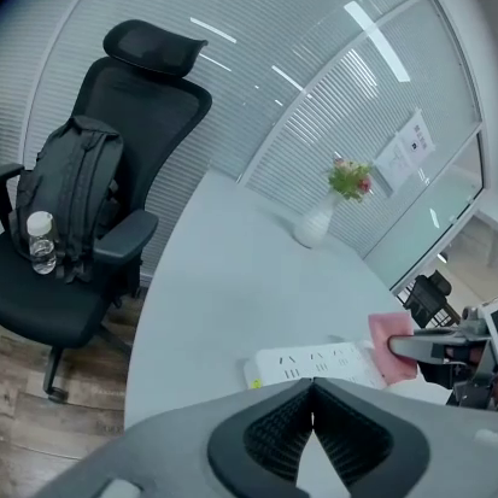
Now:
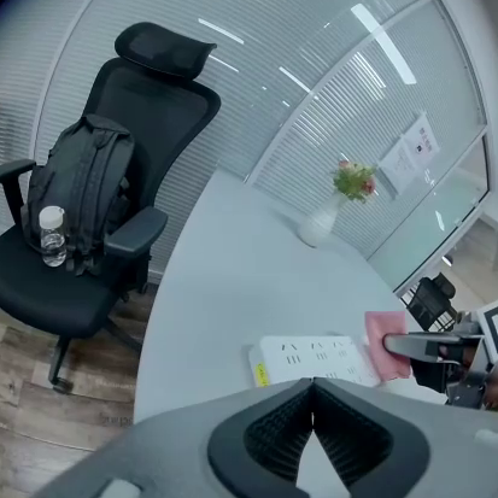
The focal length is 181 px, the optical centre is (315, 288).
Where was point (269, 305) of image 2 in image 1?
[265, 312]
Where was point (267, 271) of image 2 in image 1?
[261, 275]
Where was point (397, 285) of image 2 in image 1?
[393, 283]
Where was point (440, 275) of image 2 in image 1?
[436, 272]
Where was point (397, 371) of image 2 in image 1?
[403, 374]
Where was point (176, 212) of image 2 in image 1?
[167, 214]
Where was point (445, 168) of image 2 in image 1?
[440, 165]
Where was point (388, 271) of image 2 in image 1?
[384, 270]
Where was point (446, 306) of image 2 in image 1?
[443, 304]
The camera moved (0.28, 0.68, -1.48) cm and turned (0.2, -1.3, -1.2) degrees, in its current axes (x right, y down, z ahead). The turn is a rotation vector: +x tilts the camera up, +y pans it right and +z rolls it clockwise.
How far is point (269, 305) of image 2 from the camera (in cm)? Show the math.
In image 1: (265, 312)
Lens distortion: small
With the camera's turn undone = (265, 312) rotated by (-0.2, 1.3, 1.2) degrees = (269, 311)
Disparity in y = 311 - 305 = 6 px, too small to triangulate
Depth by eye ≈ 26.0 cm
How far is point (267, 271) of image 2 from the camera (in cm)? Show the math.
In image 1: (261, 275)
Lens distortion: small
With the camera's turn undone = (261, 275) rotated by (-0.2, 1.3, 1.2) degrees = (266, 275)
Disparity in y = 275 - 271 = 4 px, too small to triangulate
Depth by eye ≈ 32.3 cm
